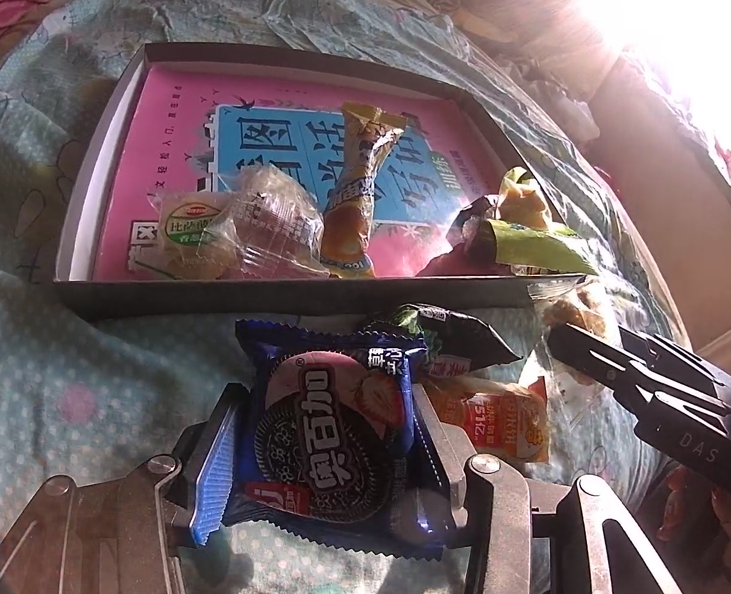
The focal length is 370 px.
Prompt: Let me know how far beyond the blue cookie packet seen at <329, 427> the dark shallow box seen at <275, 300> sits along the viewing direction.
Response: I'd say 51 mm.

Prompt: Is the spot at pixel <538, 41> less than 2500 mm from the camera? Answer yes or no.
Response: Yes

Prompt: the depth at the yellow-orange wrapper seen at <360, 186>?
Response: 174 mm or so.

